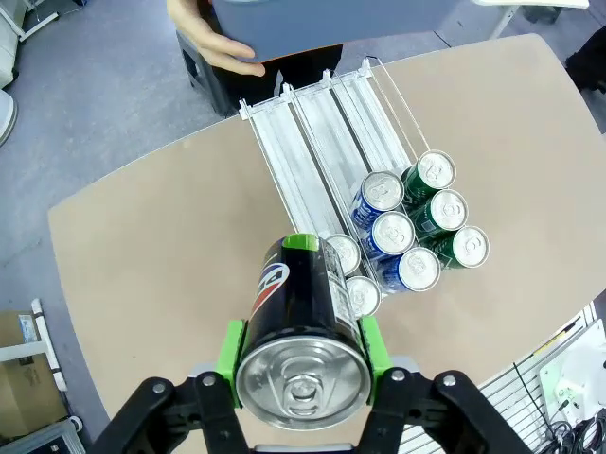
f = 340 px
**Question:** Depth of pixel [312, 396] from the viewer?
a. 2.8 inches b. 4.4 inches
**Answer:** b.

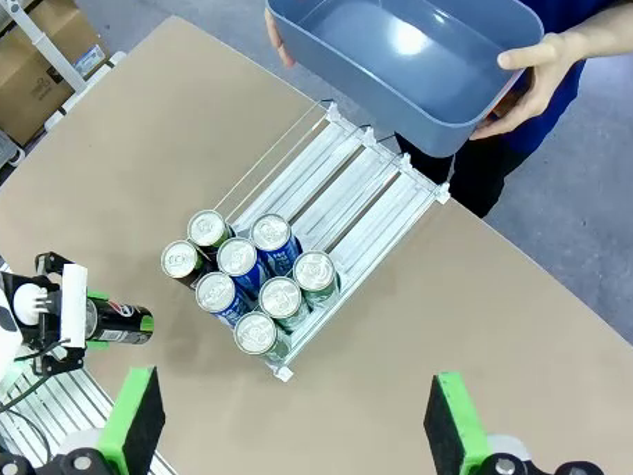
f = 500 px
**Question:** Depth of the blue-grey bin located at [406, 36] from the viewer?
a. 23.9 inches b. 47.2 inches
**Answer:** a.

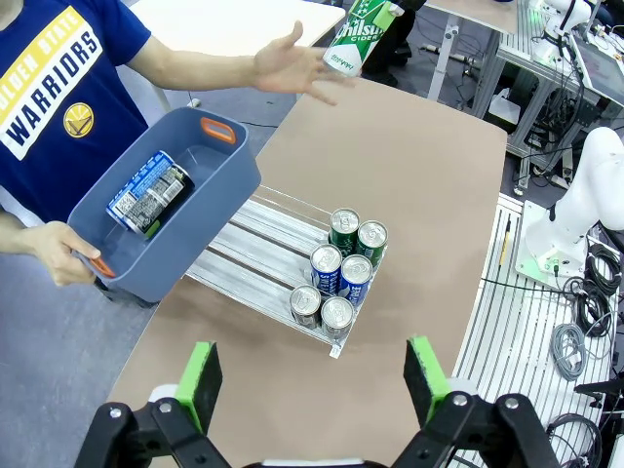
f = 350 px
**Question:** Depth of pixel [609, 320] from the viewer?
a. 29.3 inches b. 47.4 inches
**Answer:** a.

